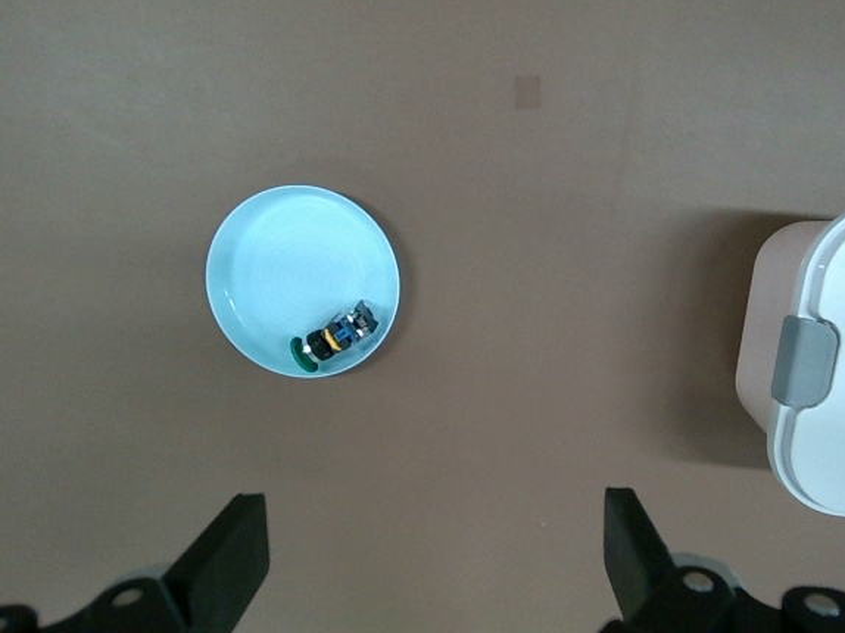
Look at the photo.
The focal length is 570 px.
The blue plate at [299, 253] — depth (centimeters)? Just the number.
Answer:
55
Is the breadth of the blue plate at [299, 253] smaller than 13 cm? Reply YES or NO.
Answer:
NO
